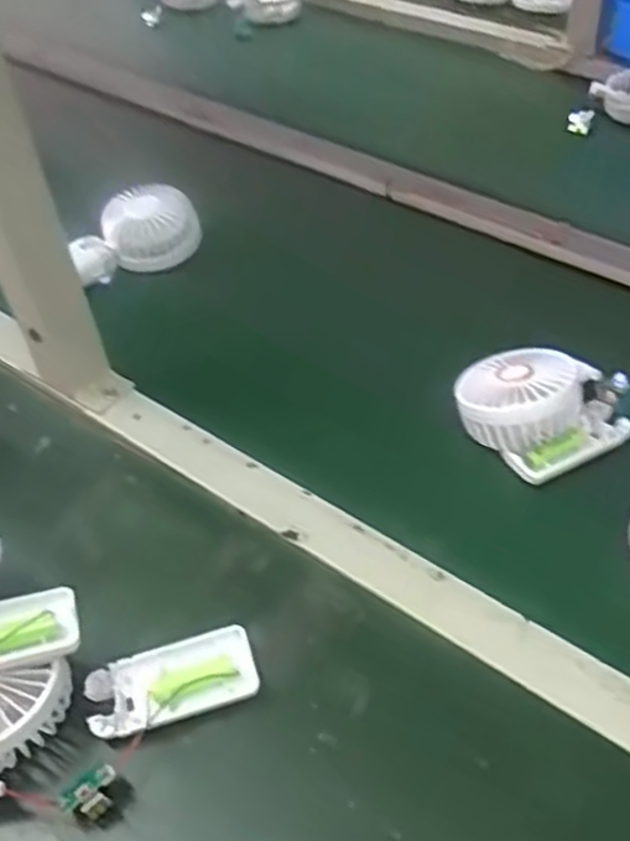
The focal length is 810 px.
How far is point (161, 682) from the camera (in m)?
0.457
